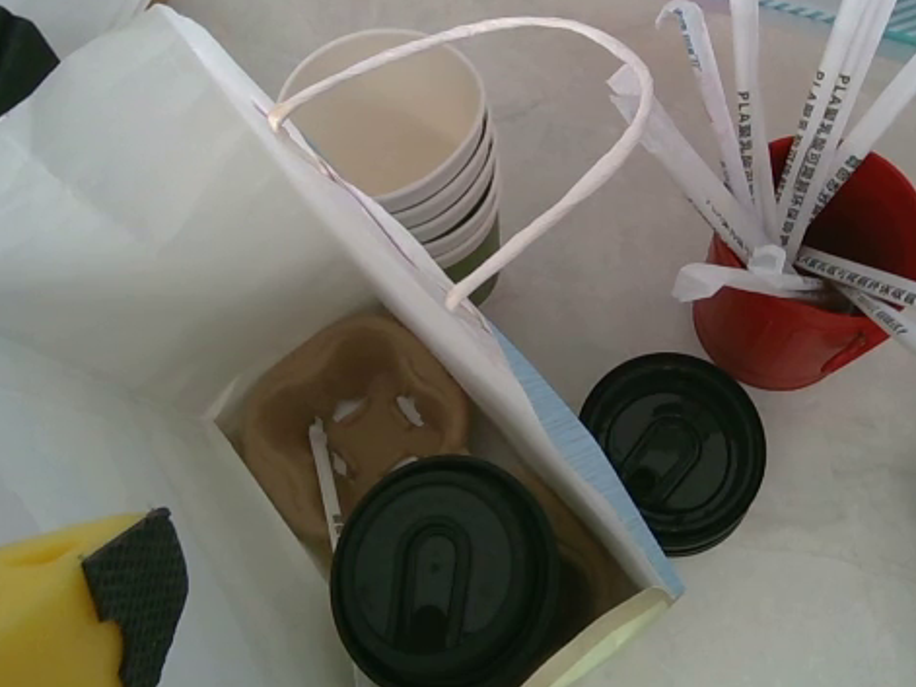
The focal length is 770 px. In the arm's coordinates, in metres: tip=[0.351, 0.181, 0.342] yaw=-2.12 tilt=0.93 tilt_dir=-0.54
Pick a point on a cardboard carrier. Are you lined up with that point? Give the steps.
Cardboard carrier: at (351, 415)
Going straight down, the gripper lands at: (571, 622)
Offset right in the picture ≈ -0.124 m
Offset up in the picture ≈ 0.111 m
Picture right, in the arm's axes = (cos(yaw), sin(yaw)) = (cos(-2.12), sin(-2.12)) = (-0.522, -0.853)
Picture up, in the arm's axes = (-sin(yaw), cos(yaw)) = (0.853, -0.522)
Move = offset right · picture right + offset up · picture up = -0.124 · (-0.522, -0.853) + 0.111 · (0.853, -0.522) = (0.159, 0.048) m
Goal = tip + move = (0.351, 0.181) + (0.159, 0.048) = (0.510, 0.229) m
Distance to move = √(0.159² + 0.048²) = 0.166 m
Lined up (within 0.02 m)? 0.166 ≥ 0.02, so no
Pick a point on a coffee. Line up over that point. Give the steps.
Coffee: at (448, 580)
Going straight down, the gripper lands at: (571, 622)
Offset right in the picture ≈ -0.045 m
Offset up in the picture ≈ 0.012 m
Picture right, in the arm's axes = (cos(yaw), sin(yaw)) = (cos(-2.12), sin(-2.12)) = (-0.522, -0.853)
Picture up, in the arm's axes = (-sin(yaw), cos(yaw)) = (0.853, -0.522)
Move = offset right · picture right + offset up · picture up = -0.045 · (-0.522, -0.853) + 0.012 · (0.853, -0.522) = (0.034, 0.032) m
Goal = tip + move = (0.351, 0.181) + (0.034, 0.032) = (0.385, 0.213) m
Distance to move = √(0.034² + 0.032²) = 0.047 m
Lined up before moving (within 0.02 m)? 0.047 ≥ 0.02, so no
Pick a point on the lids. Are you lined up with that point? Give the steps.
Lids: at (671, 450)
Going straight down, the gripper lands at: (571, 622)
Offset right in the picture ≈ 0.050 m
Offset up in the picture ≈ 0.077 m
Picture right, in the arm's axes = (cos(yaw), sin(yaw)) = (cos(-2.12), sin(-2.12)) = (-0.522, -0.853)
Picture up, in the arm's axes = (-sin(yaw), cos(yaw)) = (0.853, -0.522)
Move = offset right · picture right + offset up · picture up = 0.050 · (-0.522, -0.853) + 0.077 · (0.853, -0.522) = (0.040, -0.083) m
Goal = tip + move = (0.351, 0.181) + (0.040, -0.083) = (0.391, 0.098) m
Distance to move = √(0.040² + (-0.083)²) = 0.092 m
Lined up (within 0.02 m)? 0.092 ≥ 0.02, so no
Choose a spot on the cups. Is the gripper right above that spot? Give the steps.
Cups: at (399, 143)
Going straight down, the gripper lands at: (571, 622)
Offset right in the picture ≈ -0.076 m
Offset up in the picture ≈ 0.205 m
Picture right, in the arm's axes = (cos(yaw), sin(yaw)) = (cos(-2.12), sin(-2.12)) = (-0.522, -0.853)
Picture up, in the arm's axes = (-sin(yaw), cos(yaw)) = (0.853, -0.522)
Move = offset right · picture right + offset up · picture up = -0.076 · (-0.522, -0.853) + 0.205 · (0.853, -0.522) = (0.215, -0.042) m
Goal = tip + move = (0.351, 0.181) + (0.215, -0.042) = (0.566, 0.139) m
Distance to move = √(0.215² + (-0.042)²) = 0.219 m
Lined up (within 0.02 m)? 0.219 ≥ 0.02, so no
